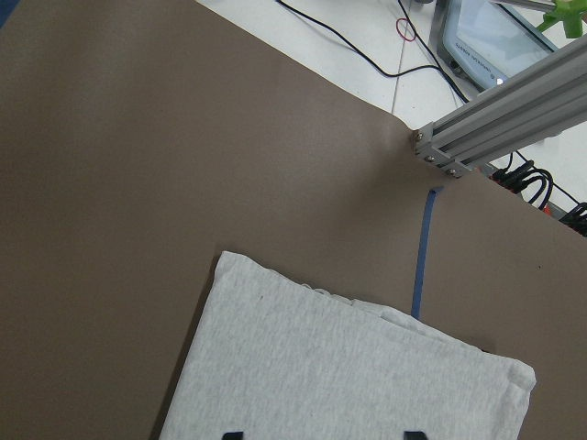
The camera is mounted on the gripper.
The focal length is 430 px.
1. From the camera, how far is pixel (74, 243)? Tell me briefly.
Roughly 27.9 centimetres.
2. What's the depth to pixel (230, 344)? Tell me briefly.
It's 31.1 centimetres away.
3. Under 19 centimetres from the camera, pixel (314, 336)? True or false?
false
